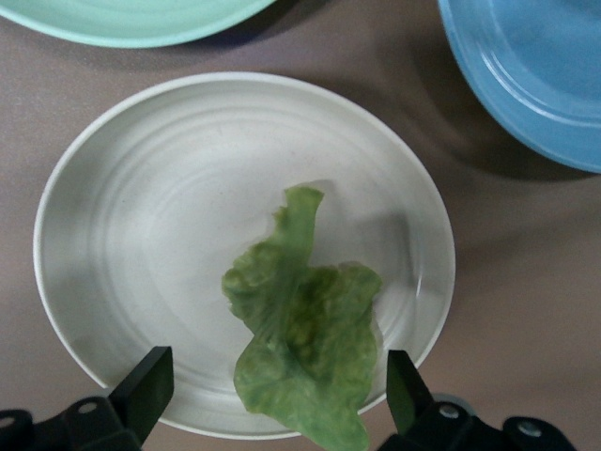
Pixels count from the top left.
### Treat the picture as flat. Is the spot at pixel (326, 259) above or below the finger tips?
The spot at pixel (326, 259) appears above the finger tips in the picture.

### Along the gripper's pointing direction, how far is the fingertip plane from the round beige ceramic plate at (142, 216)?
2.2 cm in the pointing direction.

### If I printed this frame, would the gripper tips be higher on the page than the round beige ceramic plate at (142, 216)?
No.

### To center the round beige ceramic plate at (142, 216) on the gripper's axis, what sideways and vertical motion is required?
The gripper should go 7.0 cm to the left and 6.7 cm up.

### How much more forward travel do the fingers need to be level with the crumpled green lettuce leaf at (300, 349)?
0.9 cm.

